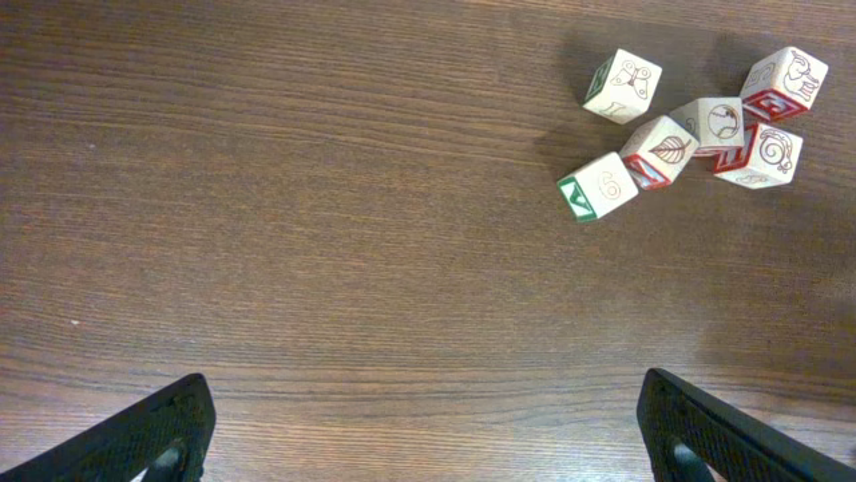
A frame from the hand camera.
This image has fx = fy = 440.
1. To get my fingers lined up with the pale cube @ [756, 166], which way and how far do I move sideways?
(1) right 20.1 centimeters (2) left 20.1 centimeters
(1)
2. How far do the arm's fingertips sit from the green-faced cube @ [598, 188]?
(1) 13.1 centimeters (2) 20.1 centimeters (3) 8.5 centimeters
(2)
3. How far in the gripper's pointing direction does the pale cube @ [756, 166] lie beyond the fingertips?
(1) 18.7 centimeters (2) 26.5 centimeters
(1)
